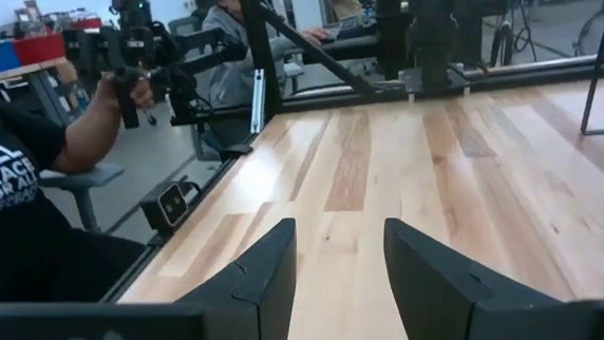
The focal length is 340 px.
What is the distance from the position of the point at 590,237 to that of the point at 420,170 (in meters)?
0.193

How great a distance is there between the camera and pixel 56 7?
375.6 centimetres

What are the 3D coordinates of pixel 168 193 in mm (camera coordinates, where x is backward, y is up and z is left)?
(-420, -29, 163)

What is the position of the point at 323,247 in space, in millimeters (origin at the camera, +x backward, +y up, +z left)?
(-348, -79, -22)

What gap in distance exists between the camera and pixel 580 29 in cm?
304.2

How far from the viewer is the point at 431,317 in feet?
0.242

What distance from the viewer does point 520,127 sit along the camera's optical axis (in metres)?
0.503

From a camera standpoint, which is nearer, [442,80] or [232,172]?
[232,172]

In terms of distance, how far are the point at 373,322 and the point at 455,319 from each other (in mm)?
214

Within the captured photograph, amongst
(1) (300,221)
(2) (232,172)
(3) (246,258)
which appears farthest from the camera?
(2) (232,172)

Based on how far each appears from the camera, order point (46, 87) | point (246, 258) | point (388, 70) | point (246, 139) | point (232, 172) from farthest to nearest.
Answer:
point (46, 87)
point (388, 70)
point (246, 139)
point (232, 172)
point (246, 258)

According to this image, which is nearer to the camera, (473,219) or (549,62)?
(473,219)

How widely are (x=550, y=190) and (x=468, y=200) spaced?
0.085m

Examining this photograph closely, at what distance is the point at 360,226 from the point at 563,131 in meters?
0.338

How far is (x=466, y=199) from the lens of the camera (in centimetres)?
37.4

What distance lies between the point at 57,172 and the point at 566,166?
905 millimetres

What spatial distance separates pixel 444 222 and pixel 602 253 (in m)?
0.125

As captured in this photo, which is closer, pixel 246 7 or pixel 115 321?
pixel 115 321

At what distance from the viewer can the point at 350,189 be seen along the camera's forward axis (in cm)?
43.9

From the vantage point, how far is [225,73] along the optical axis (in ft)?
5.046

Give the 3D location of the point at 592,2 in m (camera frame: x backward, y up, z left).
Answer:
(-3.568, 1.780, -3.094)

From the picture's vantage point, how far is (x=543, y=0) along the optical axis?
4030 mm

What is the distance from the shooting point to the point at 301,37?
705mm
